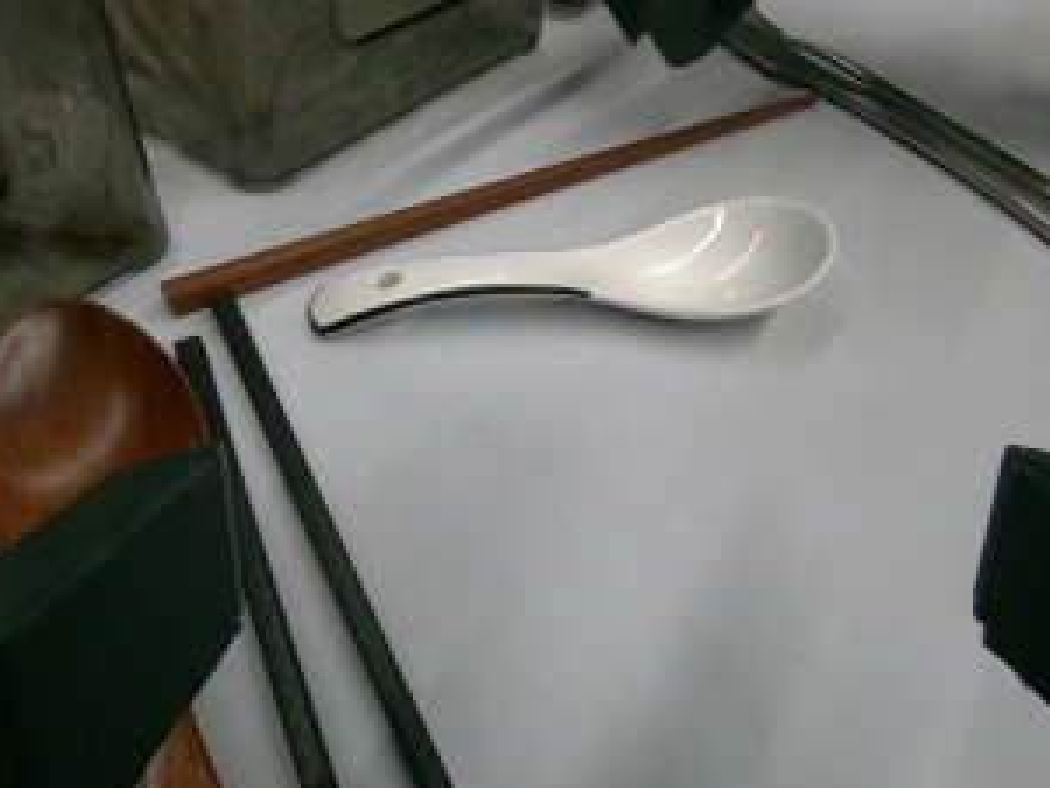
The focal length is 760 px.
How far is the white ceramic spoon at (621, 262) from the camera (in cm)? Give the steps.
True size ≈ 12.1 cm
Endpoints: (357, 272), (836, 255)
Size in the image = sqrt((836 - 357)^2 + (272 - 255)^2) = 479 px
Distance = focal length * true size / size in the image = 760 * 12.1 / 479 = 19.2 cm
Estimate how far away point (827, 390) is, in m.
0.196
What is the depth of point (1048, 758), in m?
0.140
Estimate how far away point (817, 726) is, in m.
0.138
